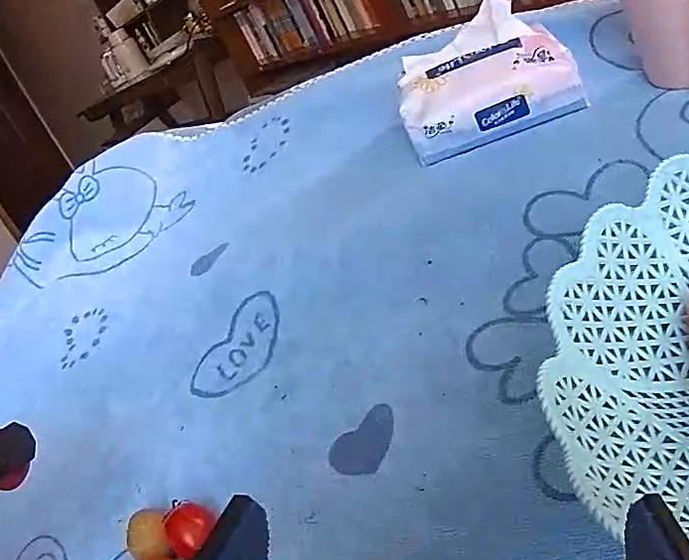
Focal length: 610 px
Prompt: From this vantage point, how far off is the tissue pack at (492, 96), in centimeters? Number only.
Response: 39.6

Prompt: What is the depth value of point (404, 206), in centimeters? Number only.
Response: 39.6

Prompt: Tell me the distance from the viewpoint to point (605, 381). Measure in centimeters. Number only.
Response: 19.0

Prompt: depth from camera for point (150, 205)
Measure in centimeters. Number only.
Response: 60.1

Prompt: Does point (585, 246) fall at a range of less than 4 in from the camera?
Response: No

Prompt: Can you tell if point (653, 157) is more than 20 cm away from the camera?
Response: Yes

